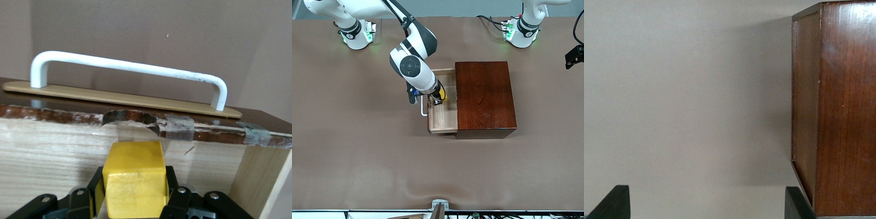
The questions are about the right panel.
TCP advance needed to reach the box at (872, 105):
23.6 centimeters
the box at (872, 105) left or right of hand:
right
